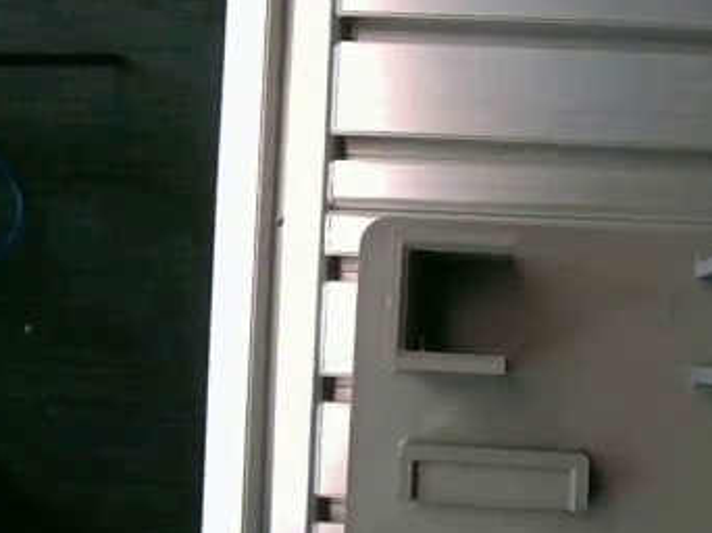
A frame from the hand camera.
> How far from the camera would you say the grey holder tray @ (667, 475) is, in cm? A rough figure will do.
25
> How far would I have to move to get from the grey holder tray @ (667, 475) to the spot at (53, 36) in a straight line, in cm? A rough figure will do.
120
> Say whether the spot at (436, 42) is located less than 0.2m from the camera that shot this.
No
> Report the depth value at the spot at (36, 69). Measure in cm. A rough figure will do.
125
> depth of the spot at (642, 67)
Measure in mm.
269
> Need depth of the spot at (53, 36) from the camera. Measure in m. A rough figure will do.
1.25
